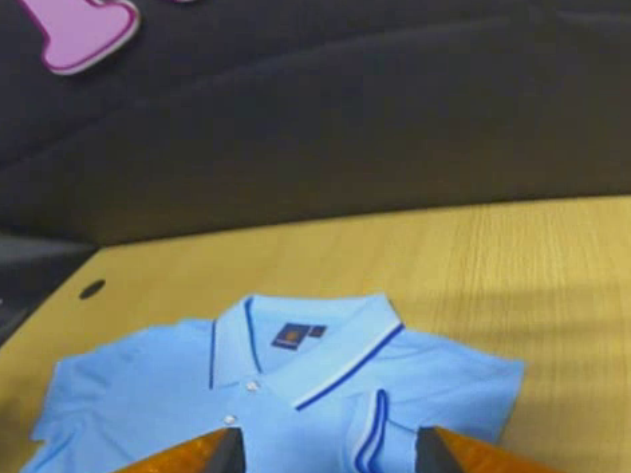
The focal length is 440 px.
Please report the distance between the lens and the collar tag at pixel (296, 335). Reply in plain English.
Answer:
The estimated depth of the collar tag at pixel (296, 335) from the camera is 0.360 m.
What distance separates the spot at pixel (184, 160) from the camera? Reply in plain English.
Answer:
Seen from the camera, the spot at pixel (184, 160) lies at a depth of 0.468 m.
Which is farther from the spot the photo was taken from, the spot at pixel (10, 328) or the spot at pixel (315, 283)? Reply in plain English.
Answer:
For the spot at pixel (10, 328) versus the spot at pixel (315, 283), the deeper object is the spot at pixel (10, 328).
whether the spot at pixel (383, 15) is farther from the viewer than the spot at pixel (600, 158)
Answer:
Nope
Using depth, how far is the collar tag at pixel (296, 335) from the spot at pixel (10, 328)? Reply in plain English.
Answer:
Straight-line distance, the collar tag at pixel (296, 335) to the spot at pixel (10, 328): 0.796 m.
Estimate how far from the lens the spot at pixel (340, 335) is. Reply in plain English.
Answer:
The z-distance from the camera to the spot at pixel (340, 335) is 0.329 m.
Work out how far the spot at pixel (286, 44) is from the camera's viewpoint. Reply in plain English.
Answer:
The depth of the spot at pixel (286, 44) is 0.322 m.
